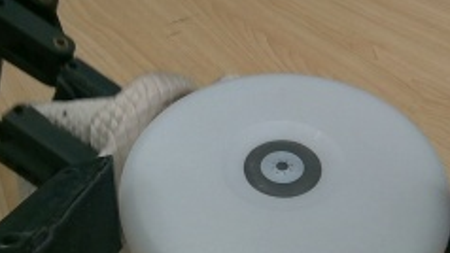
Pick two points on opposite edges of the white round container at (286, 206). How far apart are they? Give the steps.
Actual size ≈ 6.6 cm
Edges: (123, 225), (449, 225)
Size in pixels = 449 − 123 = 326 px
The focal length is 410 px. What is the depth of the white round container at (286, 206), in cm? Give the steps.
Distance = focal length × actual size / size in pixels = 410 × 6.6 / 326 = 8.3 cm
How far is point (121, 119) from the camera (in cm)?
12.4
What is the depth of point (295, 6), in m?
0.424
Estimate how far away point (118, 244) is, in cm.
8.9
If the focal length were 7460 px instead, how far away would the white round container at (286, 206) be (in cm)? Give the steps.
Distance = focal length × actual size / size in pixels = 7460 × 6.6 / 326 = 151.0 cm
